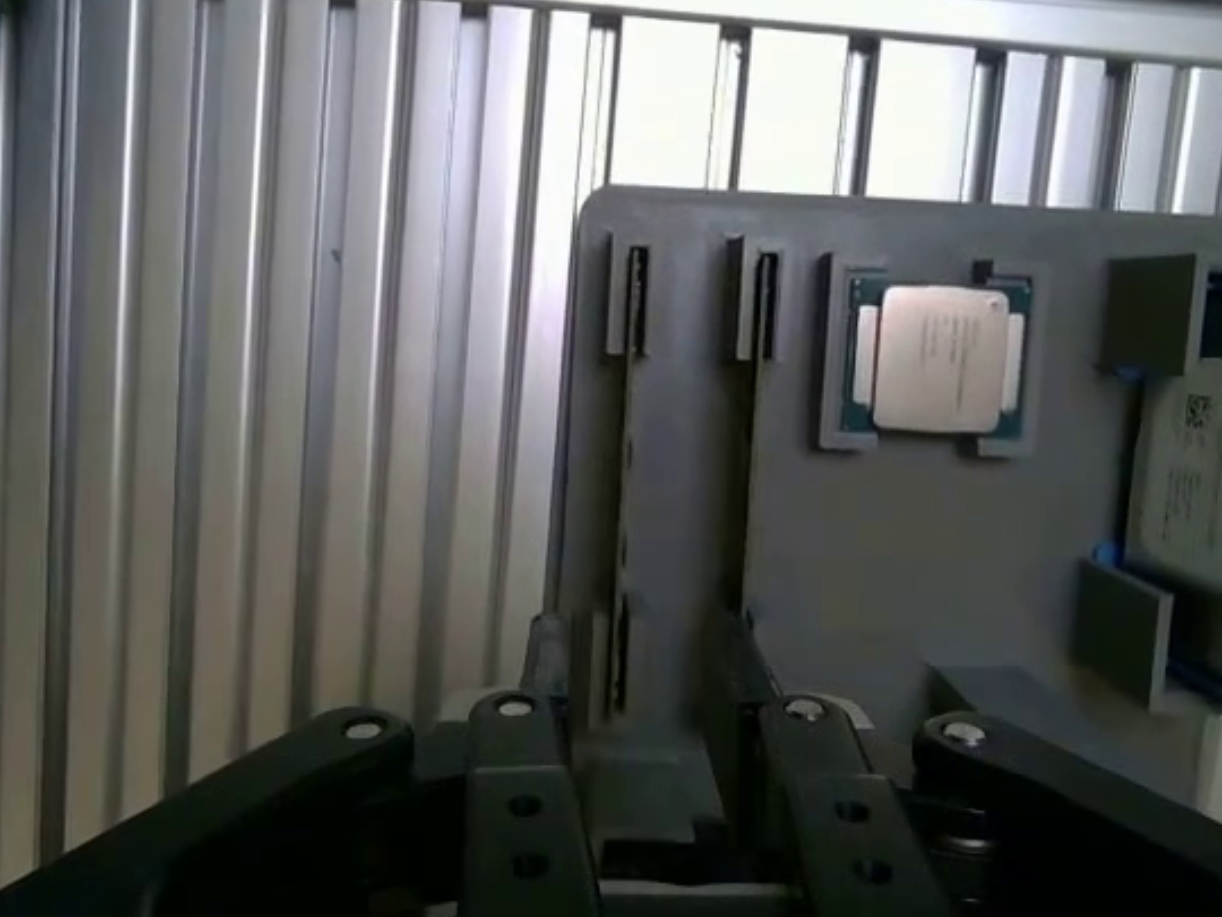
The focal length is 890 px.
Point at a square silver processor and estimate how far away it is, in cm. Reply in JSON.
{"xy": [942, 336], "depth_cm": 25.6}
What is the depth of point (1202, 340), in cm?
24.3
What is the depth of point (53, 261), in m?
0.275
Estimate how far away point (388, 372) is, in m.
0.279
